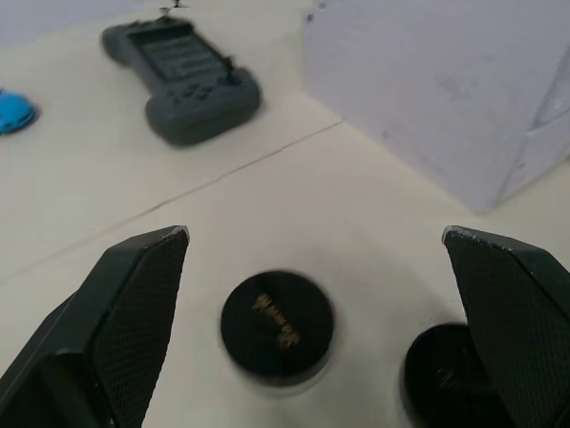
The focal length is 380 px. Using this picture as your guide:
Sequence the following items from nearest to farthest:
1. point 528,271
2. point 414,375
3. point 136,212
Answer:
point 528,271, point 414,375, point 136,212

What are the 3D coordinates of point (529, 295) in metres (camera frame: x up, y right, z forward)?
(-0.015, 0.044, 0.068)

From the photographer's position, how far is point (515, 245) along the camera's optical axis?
0.078 meters

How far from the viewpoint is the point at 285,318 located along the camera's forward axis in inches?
6.61

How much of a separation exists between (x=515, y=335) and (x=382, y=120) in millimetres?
220

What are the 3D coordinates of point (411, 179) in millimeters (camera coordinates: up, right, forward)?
(25, 87, 261)

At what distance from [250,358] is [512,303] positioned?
11.3cm

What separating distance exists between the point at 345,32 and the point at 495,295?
0.233 metres

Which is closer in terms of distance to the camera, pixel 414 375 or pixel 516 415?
pixel 516 415

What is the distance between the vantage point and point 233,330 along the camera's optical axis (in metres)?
0.166

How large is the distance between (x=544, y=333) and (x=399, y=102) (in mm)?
209

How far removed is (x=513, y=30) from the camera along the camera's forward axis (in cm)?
16.6

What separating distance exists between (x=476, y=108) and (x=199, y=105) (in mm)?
192

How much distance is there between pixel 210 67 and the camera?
32.7 centimetres

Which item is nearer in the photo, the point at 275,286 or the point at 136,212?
the point at 275,286

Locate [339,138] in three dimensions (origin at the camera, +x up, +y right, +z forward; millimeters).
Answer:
(61, 42, 297)

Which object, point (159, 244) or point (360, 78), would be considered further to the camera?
point (360, 78)

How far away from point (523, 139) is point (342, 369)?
0.145 metres

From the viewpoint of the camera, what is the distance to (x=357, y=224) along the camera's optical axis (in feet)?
0.771

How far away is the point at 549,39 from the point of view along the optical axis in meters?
0.156

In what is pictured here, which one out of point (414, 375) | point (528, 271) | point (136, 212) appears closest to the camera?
point (528, 271)

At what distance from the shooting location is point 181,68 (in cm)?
32.8

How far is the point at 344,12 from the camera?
25.3cm
